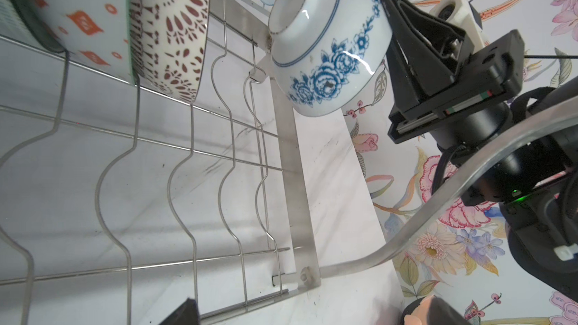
### If the camera pans steadily, which direction, right or left, keeps the tan lattice bowl @ (169, 43) in view the longest?
left

### Rotate the picture 90 degrees anticlockwise: which edge, top or bottom, is the tan lattice bowl @ (169, 43) now closer to?
bottom

